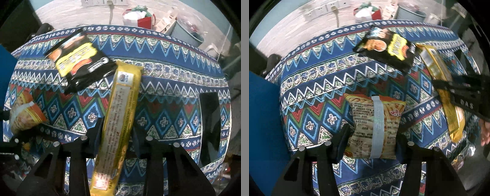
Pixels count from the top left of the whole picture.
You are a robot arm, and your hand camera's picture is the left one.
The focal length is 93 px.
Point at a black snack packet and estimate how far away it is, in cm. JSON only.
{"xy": [81, 60], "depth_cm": 12.1}
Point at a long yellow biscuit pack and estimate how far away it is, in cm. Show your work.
Position in the image: (119, 120)
Opposite edges: (102, 128), (130, 133)
Size in the image = sqrt((130 - 102)**2 + (133 - 128)**2) = 28 px
Physical size ~ 3.1 cm
Distance = focal length * physical size / size in the image = 93 * 3.1 / 28 = 10.3 cm
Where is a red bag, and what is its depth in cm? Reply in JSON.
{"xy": [144, 19], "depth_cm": 36.3}
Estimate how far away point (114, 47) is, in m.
0.147
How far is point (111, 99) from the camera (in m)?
0.104
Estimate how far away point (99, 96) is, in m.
0.138
